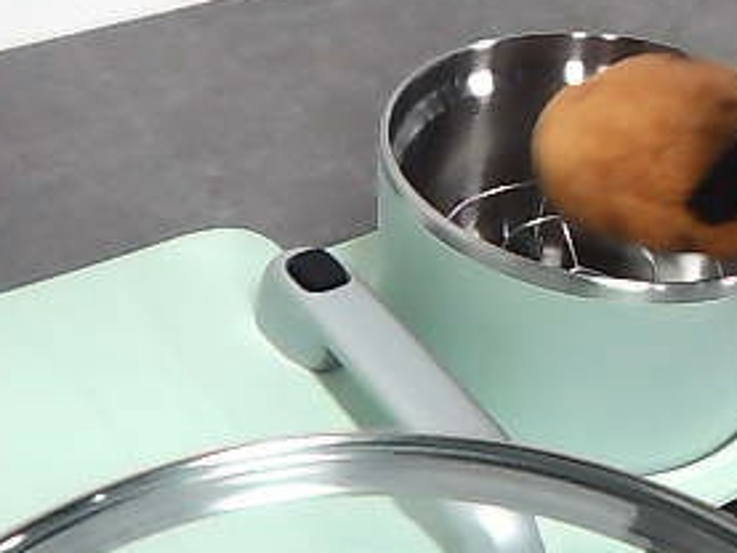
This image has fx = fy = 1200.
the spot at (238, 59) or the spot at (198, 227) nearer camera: The spot at (198, 227)
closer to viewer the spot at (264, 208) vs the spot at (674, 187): The spot at (674, 187)
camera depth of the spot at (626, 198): 15.7 in
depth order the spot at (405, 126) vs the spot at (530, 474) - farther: The spot at (405, 126)
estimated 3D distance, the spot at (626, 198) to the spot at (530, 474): 8.9 in
